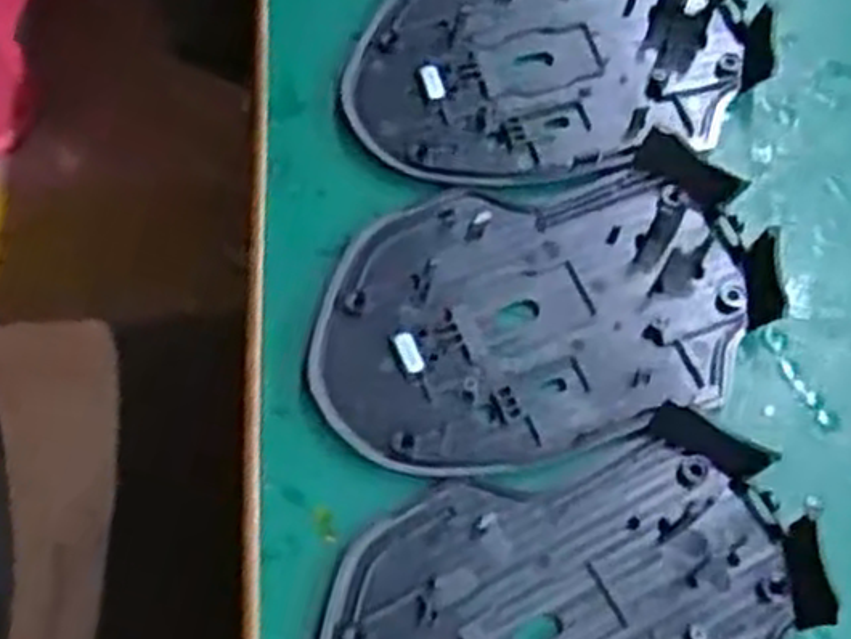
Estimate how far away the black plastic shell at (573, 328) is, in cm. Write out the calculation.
Edges: (304, 379), (776, 252)
Physical size ≈ 12.3 cm
Size in the image = √((776 − 304)² + (379 − 252)²) = 489 px
Focal length ≈ 1100 px
Distance from the camera = focal length × physical size ÷ size in the image = 1100 × 12.3 ÷ 489 = 27.7 cm
